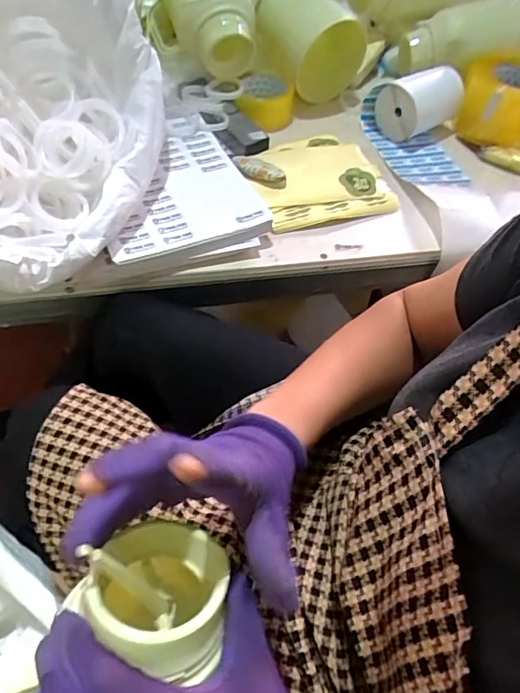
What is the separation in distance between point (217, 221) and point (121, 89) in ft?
0.690

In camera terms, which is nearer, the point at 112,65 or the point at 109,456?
the point at 109,456

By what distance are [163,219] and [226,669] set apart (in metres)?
0.483

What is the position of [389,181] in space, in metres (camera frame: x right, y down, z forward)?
(0.185, -0.236, 0.694)

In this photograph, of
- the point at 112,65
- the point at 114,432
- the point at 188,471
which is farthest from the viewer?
the point at 112,65

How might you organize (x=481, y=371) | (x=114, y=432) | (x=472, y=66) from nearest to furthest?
(x=481, y=371)
(x=114, y=432)
(x=472, y=66)

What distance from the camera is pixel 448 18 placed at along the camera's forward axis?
764 mm

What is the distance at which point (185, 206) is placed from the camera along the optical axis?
24.04 inches

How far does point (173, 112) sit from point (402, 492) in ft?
2.155

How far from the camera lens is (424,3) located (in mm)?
872

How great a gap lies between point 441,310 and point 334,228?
0.940ft

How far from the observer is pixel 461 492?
0.871 feet

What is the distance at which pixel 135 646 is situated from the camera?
0.836 feet

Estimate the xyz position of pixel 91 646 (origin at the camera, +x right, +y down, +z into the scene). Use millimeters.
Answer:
(-90, 160, 259)

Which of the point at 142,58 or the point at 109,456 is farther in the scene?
the point at 142,58

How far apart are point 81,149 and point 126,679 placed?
498 millimetres

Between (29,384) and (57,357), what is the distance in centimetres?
7.6

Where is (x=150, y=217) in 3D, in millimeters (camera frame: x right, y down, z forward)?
(-136, -159, 602)

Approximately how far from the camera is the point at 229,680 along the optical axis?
0.884 ft

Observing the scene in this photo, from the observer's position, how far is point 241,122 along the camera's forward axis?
0.735 m

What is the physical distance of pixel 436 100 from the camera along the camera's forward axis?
743mm

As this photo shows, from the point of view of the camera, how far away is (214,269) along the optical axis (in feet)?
1.984

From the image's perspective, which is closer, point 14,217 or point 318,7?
point 14,217
